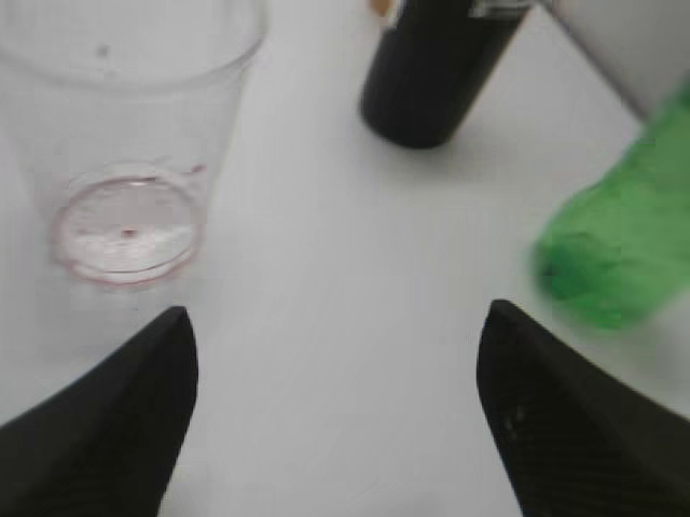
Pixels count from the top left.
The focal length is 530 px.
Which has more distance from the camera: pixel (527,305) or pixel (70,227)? Pixel (527,305).
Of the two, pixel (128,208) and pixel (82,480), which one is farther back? Pixel (128,208).
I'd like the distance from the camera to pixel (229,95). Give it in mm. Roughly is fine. 180 mm.
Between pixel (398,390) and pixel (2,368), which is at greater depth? Pixel (398,390).
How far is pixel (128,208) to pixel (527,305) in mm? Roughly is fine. 165 mm.
